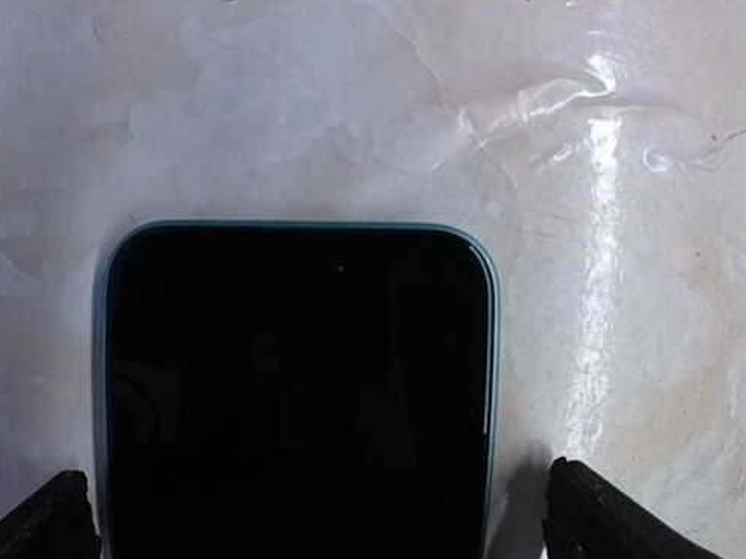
Query: Determine the vertical component, in the gripper camera image, of the phone's offset from the gripper's pointing line. Use centimetres. Return JSON. Positive means up.
Result: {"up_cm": 2.6}
Query: How far to the left or right of where the gripper is pointing is the phone in centimetres? Return JSON. Positive means right.
Result: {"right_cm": -0.3}
Query: What is the projected distance from the fingertips to the phone along the approach direction in centimetres? Return JSON.
Result: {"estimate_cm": 1.0}
